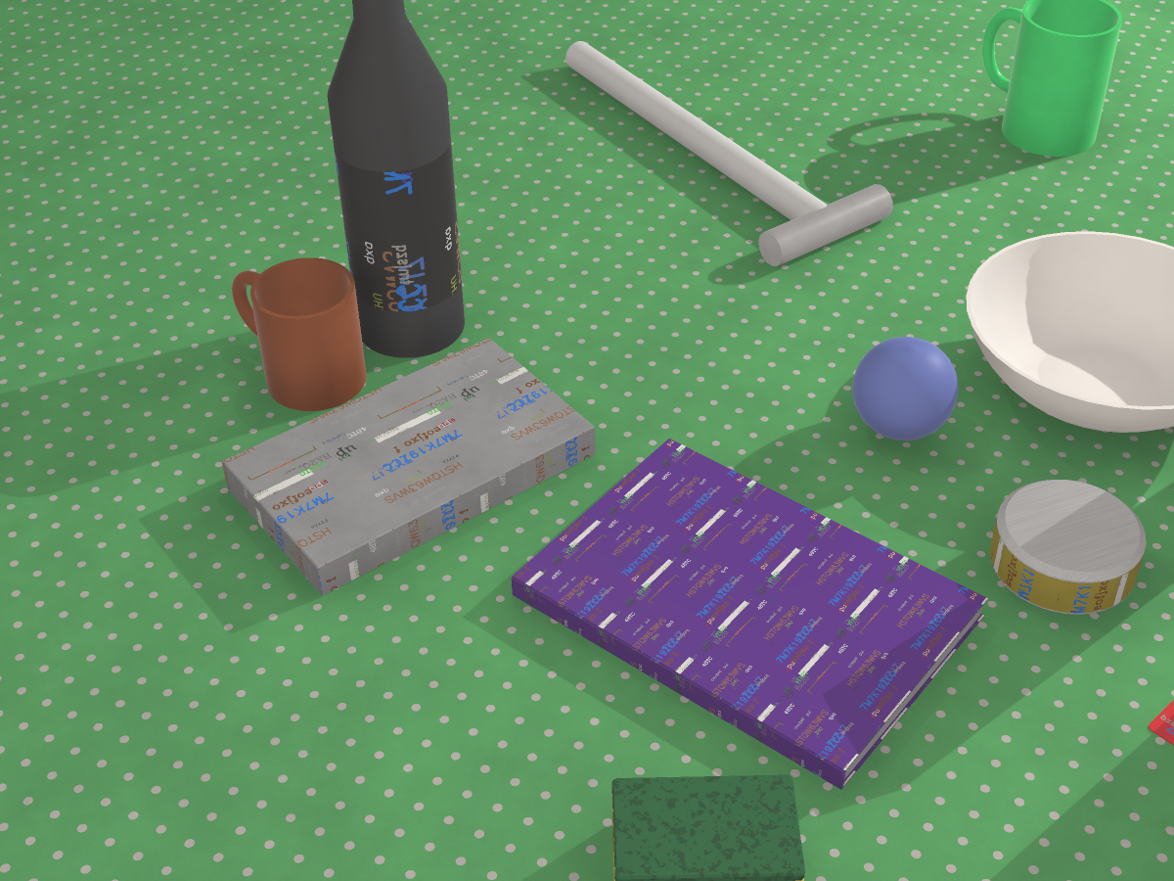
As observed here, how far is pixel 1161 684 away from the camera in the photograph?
90.7 cm

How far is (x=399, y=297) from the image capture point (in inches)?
43.26

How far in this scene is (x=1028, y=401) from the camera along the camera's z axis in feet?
3.45

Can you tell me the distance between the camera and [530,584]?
94.9cm

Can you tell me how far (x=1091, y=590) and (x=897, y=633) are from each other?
11.5 cm

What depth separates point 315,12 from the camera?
1.52 meters

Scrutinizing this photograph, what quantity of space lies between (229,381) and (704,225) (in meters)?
0.38

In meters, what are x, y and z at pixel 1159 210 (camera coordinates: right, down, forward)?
(0.442, -0.177, 1.260)

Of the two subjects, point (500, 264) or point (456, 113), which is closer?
point (500, 264)

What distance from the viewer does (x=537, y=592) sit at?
94.5 cm

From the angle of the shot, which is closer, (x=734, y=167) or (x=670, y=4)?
(x=734, y=167)

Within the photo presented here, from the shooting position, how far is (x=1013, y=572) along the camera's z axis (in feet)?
3.11

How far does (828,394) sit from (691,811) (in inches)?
14.99

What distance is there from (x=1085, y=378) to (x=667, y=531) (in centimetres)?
32.7

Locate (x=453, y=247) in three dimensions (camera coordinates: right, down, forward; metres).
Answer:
(-0.090, -0.130, 1.102)

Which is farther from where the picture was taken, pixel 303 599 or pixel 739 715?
pixel 303 599

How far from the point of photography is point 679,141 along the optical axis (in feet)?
4.36
